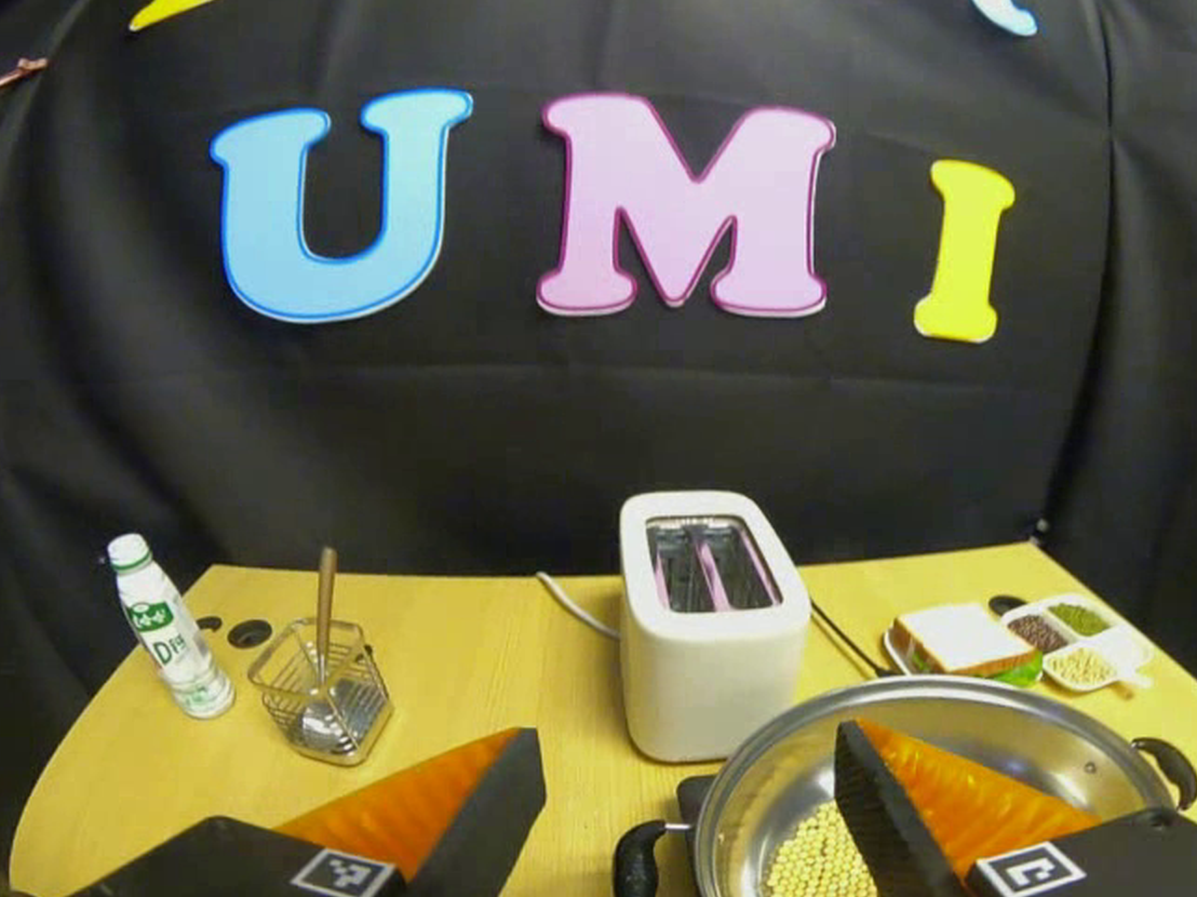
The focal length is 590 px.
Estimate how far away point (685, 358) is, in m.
0.717
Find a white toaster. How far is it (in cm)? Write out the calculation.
Pixel: (713, 633)
Endpoints: (622, 626), (806, 626)
Span in the image = 806 - 622 = 184 px
Real span ~ 11.8 cm
Distance from the camera = focal length * real span / span in the image = 590 * 11.8 / 184 = 37.8 cm
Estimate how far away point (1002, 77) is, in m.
0.621
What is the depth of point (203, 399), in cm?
58.0
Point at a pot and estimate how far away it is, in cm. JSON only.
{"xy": [1004, 726], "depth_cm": 30.9}
